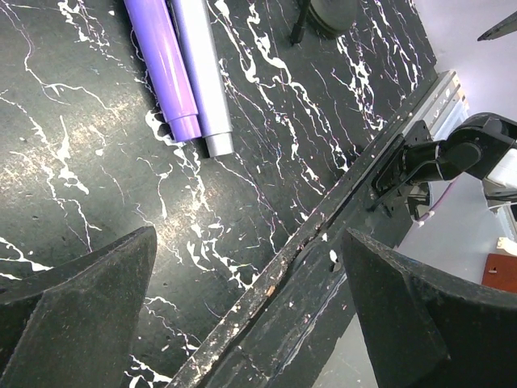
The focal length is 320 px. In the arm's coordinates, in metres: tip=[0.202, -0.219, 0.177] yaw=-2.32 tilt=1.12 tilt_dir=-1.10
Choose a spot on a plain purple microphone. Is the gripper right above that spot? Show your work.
Plain purple microphone: at (149, 16)
Going straight down, the gripper lands at: (144, 236)
Gap right in the picture ≈ -0.017 m
Gap up in the picture ≈ 0.183 m
Picture right, in the arm's axes = (cos(yaw), sin(yaw)) = (cos(-2.32), sin(-2.32)) = (-0.681, -0.732)
Picture up, in the arm's axes = (-sin(yaw), cos(yaw)) = (0.732, -0.681)
Move = gap right × picture right + gap up × picture up = -0.017 × (-0.681, -0.732) + 0.183 × (0.732, -0.681) = (0.146, -0.112) m
New position = tip + move = (0.202, -0.219) + (0.146, -0.112) = (0.348, -0.331) m
Distance to move = √(0.146² + (-0.112)²) = 0.184 m
Lined up (within 0.02 m)? 0.184 ≥ 0.02, so no
